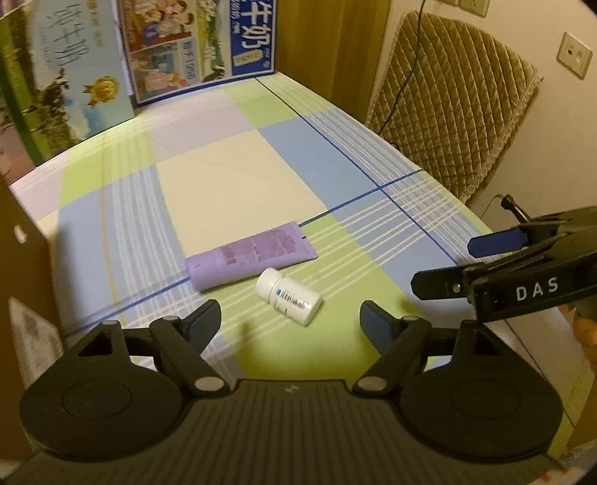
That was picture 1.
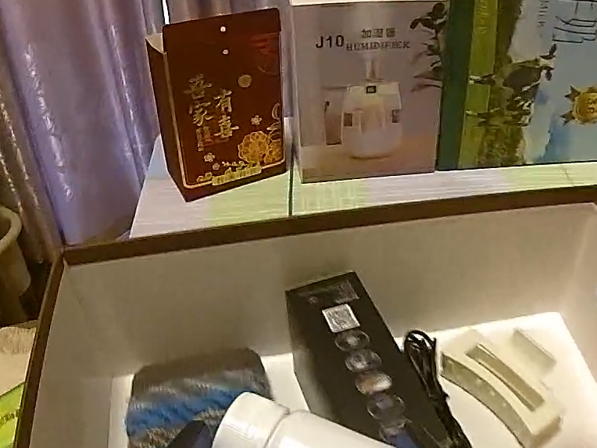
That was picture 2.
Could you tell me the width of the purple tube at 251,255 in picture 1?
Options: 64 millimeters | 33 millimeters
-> 33 millimeters
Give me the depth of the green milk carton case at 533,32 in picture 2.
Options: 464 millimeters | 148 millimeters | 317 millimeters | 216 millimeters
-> 464 millimeters
